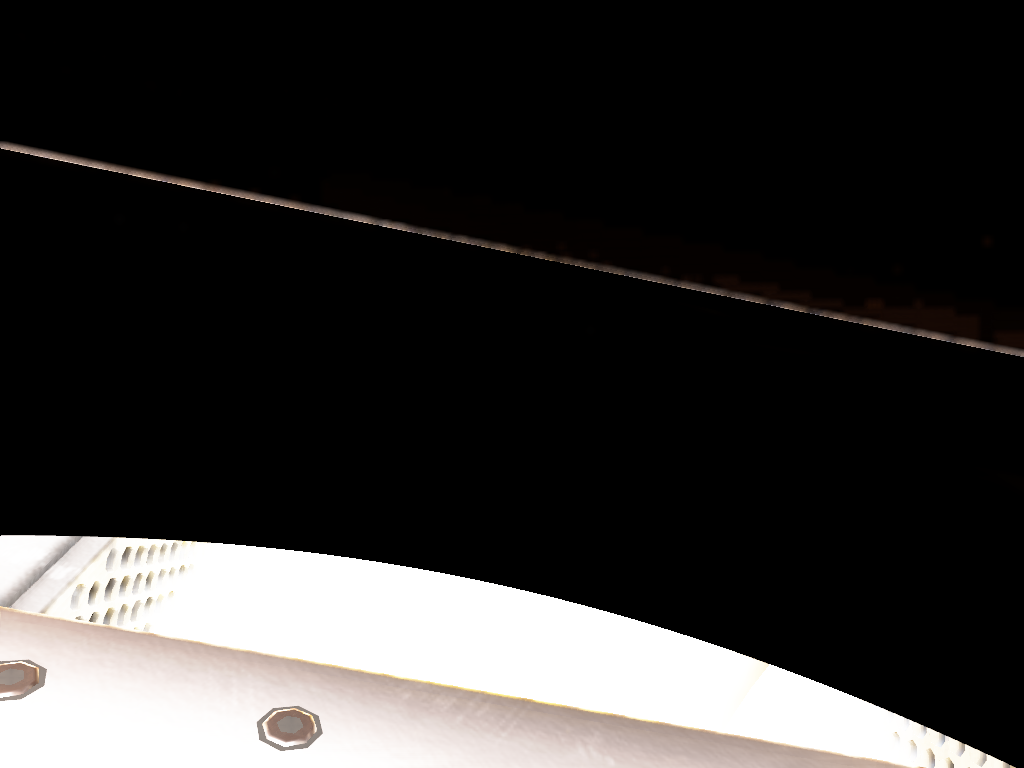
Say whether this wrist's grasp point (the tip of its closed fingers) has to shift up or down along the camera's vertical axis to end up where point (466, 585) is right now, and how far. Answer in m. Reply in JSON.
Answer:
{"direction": "down", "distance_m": 0.021}

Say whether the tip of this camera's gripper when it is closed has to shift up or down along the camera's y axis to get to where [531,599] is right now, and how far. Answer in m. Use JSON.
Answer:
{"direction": "down", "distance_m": 0.024}

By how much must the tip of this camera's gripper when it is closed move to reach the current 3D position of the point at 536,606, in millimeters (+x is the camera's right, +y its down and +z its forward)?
(-1, 25, -22)

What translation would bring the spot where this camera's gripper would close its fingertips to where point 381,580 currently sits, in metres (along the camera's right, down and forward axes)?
(-0.030, 0.020, -0.023)

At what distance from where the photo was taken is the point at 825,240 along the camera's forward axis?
7.47 inches

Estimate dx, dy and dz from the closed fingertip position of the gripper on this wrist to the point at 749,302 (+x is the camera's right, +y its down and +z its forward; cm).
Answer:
(4.5, -3.4, 0.3)

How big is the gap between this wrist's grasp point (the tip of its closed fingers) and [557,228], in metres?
0.051

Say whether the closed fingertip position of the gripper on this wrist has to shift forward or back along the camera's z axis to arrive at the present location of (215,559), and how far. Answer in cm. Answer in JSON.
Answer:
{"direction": "forward", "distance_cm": 3.4}

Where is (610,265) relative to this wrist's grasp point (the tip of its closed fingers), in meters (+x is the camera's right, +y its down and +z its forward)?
(0.016, -0.043, 0.006)

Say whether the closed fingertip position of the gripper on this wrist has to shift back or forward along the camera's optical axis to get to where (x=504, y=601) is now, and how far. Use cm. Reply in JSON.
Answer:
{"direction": "back", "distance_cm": 2.2}

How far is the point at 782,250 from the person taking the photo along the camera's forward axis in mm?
190

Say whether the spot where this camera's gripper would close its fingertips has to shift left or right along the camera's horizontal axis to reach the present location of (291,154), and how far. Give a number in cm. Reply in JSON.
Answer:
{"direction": "left", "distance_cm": 5.3}

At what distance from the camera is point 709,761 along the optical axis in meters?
0.070

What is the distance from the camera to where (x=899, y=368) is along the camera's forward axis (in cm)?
9.8

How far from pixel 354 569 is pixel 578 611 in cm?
4.3

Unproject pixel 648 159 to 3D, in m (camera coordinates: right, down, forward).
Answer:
(0.017, -0.028, 0.108)

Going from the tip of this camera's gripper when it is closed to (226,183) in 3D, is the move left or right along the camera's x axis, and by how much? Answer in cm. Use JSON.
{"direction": "left", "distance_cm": 6.7}

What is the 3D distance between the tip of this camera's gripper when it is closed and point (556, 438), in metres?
0.152
